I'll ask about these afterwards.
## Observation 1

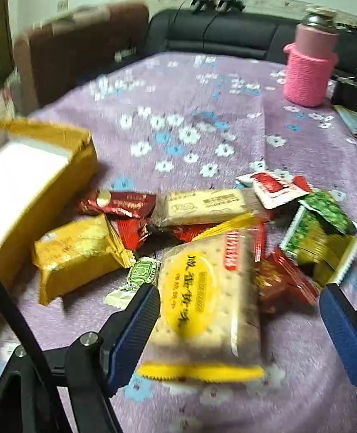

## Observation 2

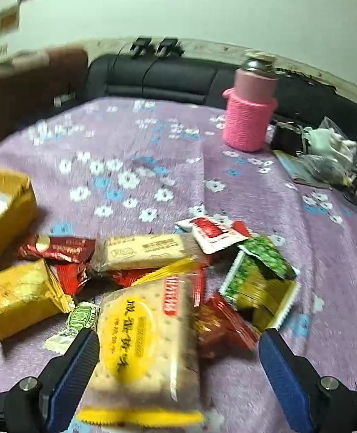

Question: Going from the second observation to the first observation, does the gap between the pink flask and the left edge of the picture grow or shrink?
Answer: grow

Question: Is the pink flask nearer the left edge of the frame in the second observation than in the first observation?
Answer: yes

